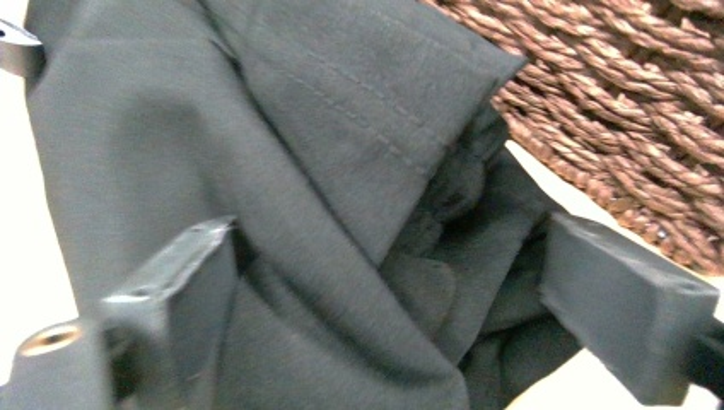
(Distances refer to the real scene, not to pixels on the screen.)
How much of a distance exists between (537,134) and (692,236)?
0.058 m

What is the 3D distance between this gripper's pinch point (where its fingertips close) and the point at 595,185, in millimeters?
78

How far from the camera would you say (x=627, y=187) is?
0.396 ft

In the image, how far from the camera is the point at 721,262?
0.109 m

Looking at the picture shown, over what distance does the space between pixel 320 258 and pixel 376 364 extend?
2.9cm

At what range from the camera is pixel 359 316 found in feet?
0.287

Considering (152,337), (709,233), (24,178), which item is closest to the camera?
(152,337)

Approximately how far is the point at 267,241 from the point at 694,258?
12.6 cm

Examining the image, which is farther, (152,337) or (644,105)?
(644,105)

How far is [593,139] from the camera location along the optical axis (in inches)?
4.90

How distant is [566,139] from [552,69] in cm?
2.5

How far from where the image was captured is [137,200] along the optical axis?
0.331ft

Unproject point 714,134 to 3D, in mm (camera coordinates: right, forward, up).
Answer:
(92, 96, 18)

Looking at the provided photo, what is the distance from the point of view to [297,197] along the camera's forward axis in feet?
0.300

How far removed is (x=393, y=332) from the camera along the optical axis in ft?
0.290

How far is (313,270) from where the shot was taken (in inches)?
3.48

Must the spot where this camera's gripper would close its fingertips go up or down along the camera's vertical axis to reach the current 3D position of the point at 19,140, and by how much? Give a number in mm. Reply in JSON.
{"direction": "up", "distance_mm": 41}

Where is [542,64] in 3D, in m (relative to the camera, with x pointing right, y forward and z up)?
(0.062, 0.127, 0.048)

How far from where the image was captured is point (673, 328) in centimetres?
6.1

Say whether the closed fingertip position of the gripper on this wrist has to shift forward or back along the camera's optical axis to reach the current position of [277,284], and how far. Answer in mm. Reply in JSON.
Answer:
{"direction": "back", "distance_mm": 22}

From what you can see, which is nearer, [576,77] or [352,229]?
[352,229]

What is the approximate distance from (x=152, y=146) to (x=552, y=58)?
12.7cm

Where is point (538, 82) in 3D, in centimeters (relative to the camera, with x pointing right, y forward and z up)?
(6.3, 13.1, 4.3)

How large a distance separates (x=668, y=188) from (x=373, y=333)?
0.332 feet

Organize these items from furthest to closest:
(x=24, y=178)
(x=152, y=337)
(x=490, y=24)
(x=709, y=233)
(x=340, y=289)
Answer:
(x=24, y=178) → (x=490, y=24) → (x=709, y=233) → (x=340, y=289) → (x=152, y=337)

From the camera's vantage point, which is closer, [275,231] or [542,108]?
[275,231]

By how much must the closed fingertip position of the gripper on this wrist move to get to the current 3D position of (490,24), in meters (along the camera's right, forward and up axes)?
(0.039, 0.023, 0.073)
